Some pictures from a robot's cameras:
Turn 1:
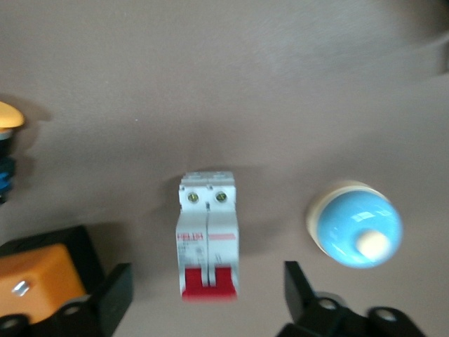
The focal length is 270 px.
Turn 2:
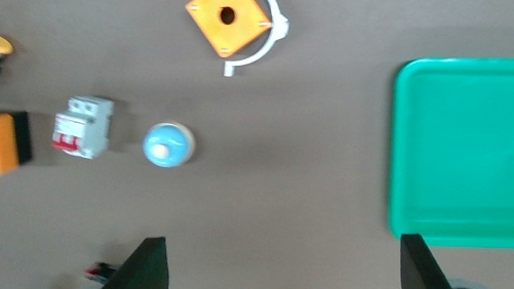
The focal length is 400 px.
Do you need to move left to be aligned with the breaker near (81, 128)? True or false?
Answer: True.
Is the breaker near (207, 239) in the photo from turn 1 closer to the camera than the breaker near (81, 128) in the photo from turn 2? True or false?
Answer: True.
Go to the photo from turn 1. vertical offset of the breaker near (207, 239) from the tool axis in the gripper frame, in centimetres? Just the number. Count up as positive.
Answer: 2.1
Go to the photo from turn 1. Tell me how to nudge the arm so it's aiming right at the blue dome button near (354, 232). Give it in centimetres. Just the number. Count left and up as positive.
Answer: -9.9, 1.4
